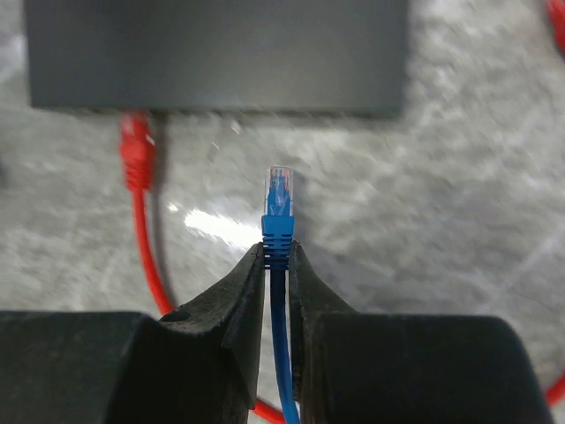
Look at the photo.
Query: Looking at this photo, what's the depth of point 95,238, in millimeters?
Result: 183 millimeters
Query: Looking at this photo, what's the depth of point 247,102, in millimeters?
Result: 138 millimeters
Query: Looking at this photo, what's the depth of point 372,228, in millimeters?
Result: 158 millimeters
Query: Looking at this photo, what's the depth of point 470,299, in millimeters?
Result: 154 millimeters
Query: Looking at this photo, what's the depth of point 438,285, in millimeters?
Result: 156 millimeters
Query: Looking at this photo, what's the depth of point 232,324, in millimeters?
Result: 73 millimeters
